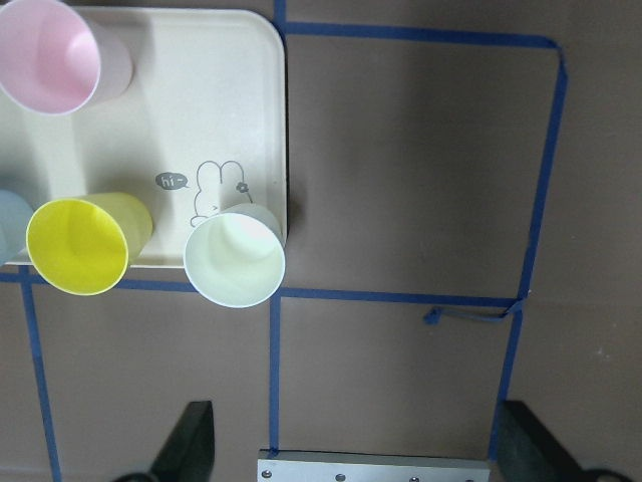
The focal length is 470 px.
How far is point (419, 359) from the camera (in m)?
0.475
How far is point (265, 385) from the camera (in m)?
0.484
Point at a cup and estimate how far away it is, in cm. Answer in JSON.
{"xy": [235, 255], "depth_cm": 43.8}
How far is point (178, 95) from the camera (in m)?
0.395
